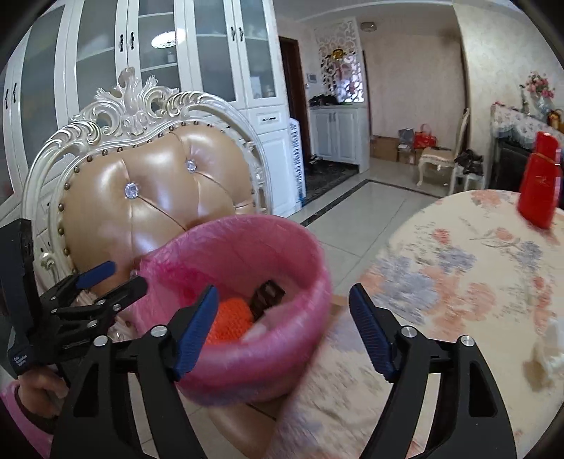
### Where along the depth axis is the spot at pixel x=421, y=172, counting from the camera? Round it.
221 cm

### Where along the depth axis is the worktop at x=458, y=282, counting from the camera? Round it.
21 cm

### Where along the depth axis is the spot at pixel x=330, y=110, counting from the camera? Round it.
271 cm

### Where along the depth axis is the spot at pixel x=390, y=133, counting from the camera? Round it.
335 cm

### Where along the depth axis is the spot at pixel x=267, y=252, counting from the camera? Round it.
34 cm

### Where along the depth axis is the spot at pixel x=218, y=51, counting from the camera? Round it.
100 cm

